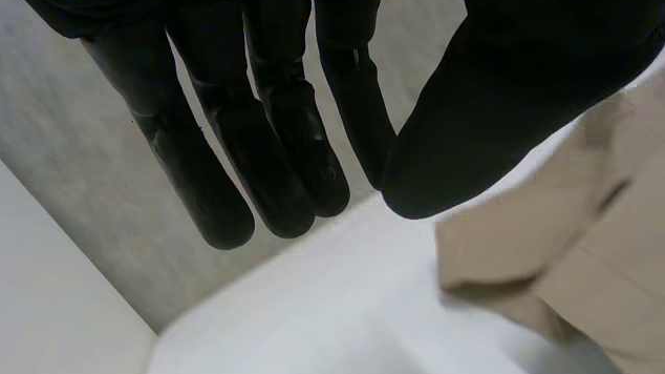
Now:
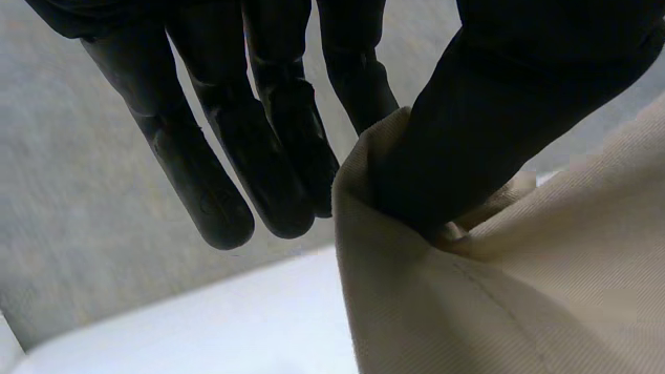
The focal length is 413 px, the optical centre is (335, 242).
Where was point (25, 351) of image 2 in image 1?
[157, 334]
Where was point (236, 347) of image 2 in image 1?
[343, 288]
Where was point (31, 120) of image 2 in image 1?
[105, 128]
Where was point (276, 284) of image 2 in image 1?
[361, 226]
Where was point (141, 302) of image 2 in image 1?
[240, 272]
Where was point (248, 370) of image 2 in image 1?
[361, 305]
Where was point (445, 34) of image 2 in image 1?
out of view
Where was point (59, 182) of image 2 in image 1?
[142, 179]
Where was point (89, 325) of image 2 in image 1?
[202, 302]
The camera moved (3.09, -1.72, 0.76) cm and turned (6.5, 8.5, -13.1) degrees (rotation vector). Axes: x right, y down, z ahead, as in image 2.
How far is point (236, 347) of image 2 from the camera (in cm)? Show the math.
Same point in image 1: (343, 288)
Lens distortion: small
Without the rotation = (343, 288) rotated by (-6.5, -8.5, 13.1) degrees = (265, 330)
Disparity in x = 265 - 236 = 29 px
Pixels from centre = 265 - 335 = -70 px
Depth = (focal length · move right - pixels from centre · move ahead) / disparity = (413 · 3.09 - (-70) · 0.76) / 29 = (1276.17 - (-53.2)) / 29 = 1329.37 / 29 = 45.8 cm
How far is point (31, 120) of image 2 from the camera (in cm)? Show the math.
Same point in image 1: (105, 128)
Lens distortion: small
Without the rotation = (105, 128) rotated by (-6.5, -8.5, 13.1) degrees = (57, 110)
Disparity in x = 57 - 31 = 26 px
Pixels from centre = 57 - 335 = -278 px
Depth = (focal length · move right - pixels from centre · move ahead) / disparity = (413 · 3.09 - (-278) · 0.76) / 26 = (1276.17 - (-211.28)) / 26 = 1487.45 / 26 = 57.2 cm
